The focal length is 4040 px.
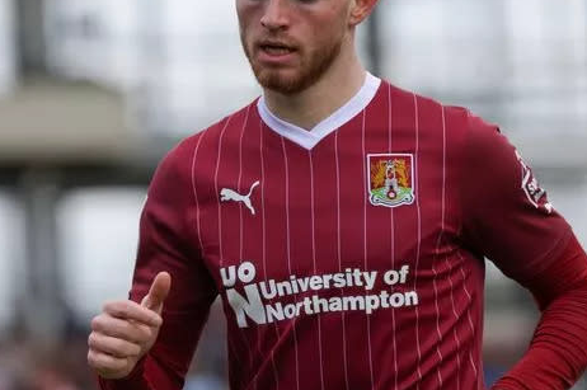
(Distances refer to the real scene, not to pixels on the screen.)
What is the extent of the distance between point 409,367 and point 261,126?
69 centimetres

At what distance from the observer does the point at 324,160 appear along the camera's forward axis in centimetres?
793

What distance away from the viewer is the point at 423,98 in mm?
7968

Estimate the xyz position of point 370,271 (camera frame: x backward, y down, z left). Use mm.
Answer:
(-7723, 146, -147)

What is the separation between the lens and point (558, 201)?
66.8 m

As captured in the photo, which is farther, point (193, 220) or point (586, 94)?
point (586, 94)

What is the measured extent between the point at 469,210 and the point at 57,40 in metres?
54.5

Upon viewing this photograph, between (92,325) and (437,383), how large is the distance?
2.20ft

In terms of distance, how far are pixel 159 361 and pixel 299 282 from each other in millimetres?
486

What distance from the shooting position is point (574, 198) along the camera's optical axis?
66.8m

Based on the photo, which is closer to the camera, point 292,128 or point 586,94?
point 292,128

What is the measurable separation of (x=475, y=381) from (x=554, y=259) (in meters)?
0.28

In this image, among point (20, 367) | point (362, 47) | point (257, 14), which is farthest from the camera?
point (362, 47)

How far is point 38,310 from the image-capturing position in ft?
195

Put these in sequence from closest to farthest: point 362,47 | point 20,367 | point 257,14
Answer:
1. point 257,14
2. point 20,367
3. point 362,47

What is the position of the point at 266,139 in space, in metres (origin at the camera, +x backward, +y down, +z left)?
(-8.07, -0.11, 0.05)

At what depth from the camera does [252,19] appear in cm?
769

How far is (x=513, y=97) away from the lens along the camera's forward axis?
212 feet

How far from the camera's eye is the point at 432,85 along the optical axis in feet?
207

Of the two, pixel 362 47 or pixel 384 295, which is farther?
pixel 362 47

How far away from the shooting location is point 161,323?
7726mm

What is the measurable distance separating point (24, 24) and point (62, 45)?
68.9 inches

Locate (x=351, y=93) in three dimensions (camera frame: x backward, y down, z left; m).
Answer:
(-8.02, -0.20, -0.11)
